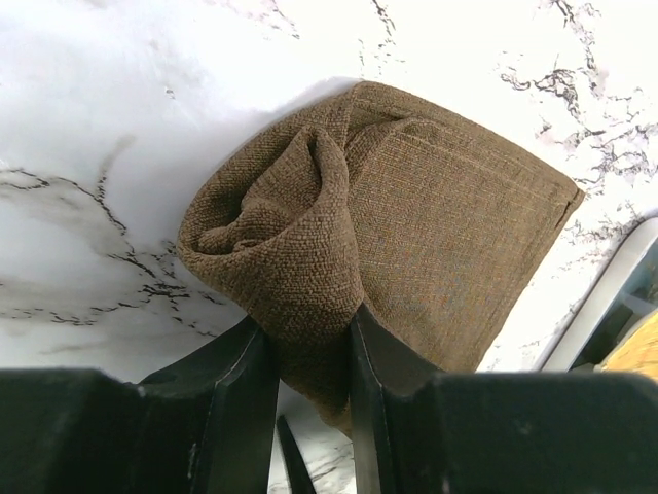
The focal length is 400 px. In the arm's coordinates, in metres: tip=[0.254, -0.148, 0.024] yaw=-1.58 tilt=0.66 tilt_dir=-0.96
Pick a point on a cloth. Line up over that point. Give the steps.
Cloth: at (375, 198)
Where the gripper would land: (300, 288)
Offset right in the picture ≈ 0.032 m
Offset up in the picture ≈ 0.031 m
Picture right, in the arm's axes = (cos(yaw), sin(yaw)) = (cos(-1.58), sin(-1.58)) = (-0.009, -1.000)
Picture up, in the arm's axes = (-sin(yaw), cos(yaw)) = (1.000, -0.009)
Move = offset right · picture right + offset up · picture up = 0.032 · (-0.009, -1.000) + 0.031 · (1.000, -0.009) = (0.031, -0.032) m
New position = tip + move = (0.254, -0.148) + (0.031, -0.032) = (0.285, -0.180) m
Distance to move = √(0.031² + (-0.032)²) = 0.045 m
Lined up before the move (within 0.02 m)? 0.045 ≥ 0.02, so no
